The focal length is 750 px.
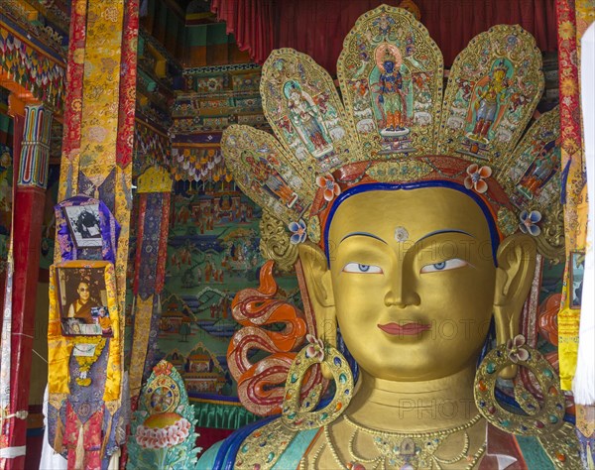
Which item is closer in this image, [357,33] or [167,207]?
[357,33]

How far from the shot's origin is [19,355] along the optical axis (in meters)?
4.73

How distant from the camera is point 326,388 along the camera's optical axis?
5.35 metres

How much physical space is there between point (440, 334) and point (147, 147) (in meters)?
2.88

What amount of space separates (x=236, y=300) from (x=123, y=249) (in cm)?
152

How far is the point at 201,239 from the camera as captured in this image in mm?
6988

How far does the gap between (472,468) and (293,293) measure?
242 cm

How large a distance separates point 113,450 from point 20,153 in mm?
2156

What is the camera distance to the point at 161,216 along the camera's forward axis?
6.38 metres

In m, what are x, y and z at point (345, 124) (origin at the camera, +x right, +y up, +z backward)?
(0.34, 0.78, -5.29)

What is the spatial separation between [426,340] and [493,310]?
580 millimetres

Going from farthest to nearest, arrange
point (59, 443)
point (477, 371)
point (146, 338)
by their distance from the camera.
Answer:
point (146, 338), point (477, 371), point (59, 443)

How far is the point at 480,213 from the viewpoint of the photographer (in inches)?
203

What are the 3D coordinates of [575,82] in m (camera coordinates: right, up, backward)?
(1.52, 0.83, -4.11)

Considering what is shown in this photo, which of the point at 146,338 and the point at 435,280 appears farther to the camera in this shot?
the point at 146,338

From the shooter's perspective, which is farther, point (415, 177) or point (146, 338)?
point (146, 338)

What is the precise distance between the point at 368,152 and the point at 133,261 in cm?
240

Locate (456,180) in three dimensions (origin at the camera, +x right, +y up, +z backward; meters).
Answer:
(1.09, 0.37, -5.16)

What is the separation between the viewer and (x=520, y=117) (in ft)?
16.8

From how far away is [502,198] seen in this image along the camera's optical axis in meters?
5.21

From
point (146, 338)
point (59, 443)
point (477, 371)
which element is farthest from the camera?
point (146, 338)

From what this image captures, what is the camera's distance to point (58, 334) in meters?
4.34

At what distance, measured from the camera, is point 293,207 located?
5.63 metres
